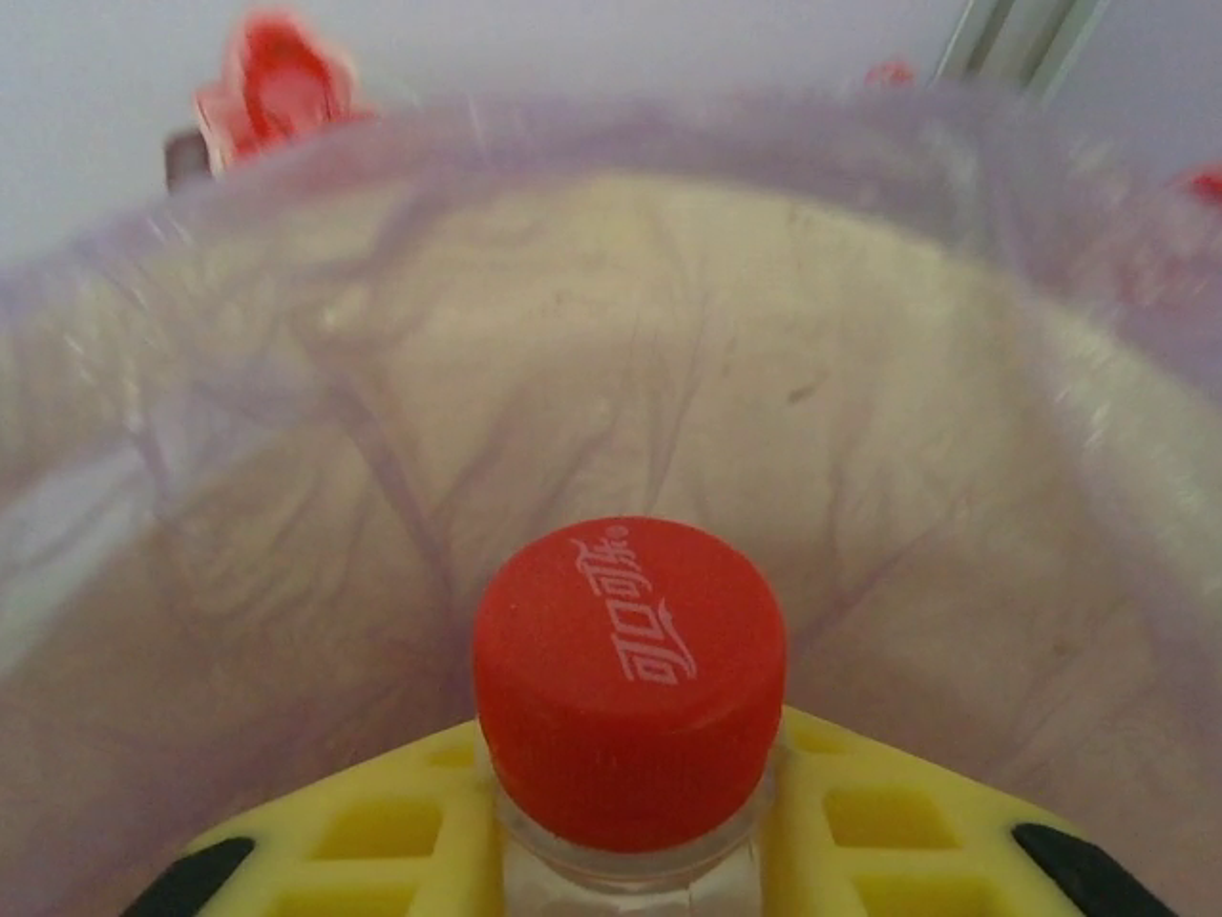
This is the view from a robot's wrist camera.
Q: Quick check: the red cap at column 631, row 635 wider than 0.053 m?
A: nope
